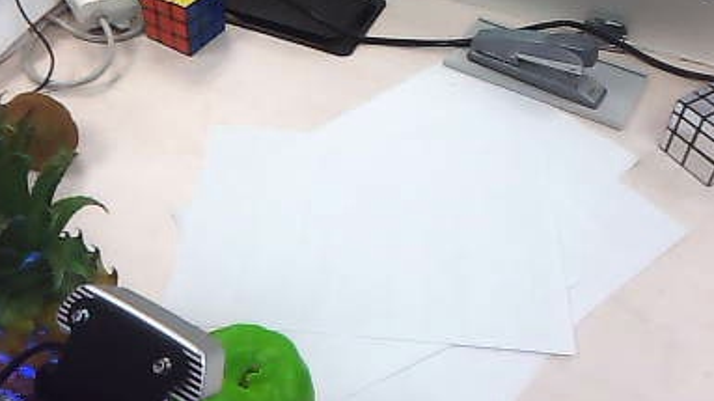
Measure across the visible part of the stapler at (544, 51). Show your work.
Physical span ≈ 5.2 cm
Edge pixels: (532, 84), (551, 34)
Apparent span = √((551 − 532)² + (84 − 34)²) = 53 px
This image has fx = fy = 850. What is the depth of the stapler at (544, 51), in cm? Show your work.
Depth = focal length × physical span / apparent span = 850 × 5.2 / 53 = 83.4 cm
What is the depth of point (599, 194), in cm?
72.0
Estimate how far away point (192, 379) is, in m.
0.345
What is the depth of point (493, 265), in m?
0.657
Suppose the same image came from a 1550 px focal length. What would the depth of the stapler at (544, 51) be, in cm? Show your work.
Depth = focal length × physical span / apparent span = 1550 × 5.2 / 53 = 152.1 cm
